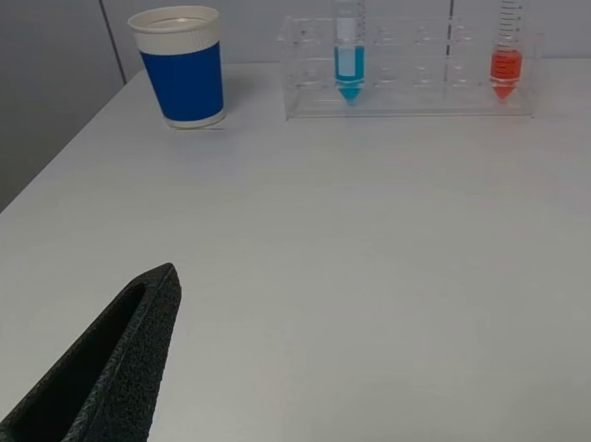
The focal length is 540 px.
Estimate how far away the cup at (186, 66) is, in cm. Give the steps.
True span ≈ 6.4 cm
Opposite edges: (147, 69), (221, 65)
Apparent span = sqrt((221 - 147)^2 + (69 - 65)^2) = 74 px
Depth = focal length * true span / apparent span = 540 * 6.4 / 74 = 46.7 cm
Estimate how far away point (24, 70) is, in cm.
70.4
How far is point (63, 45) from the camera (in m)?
0.679
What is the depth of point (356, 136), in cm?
48.9
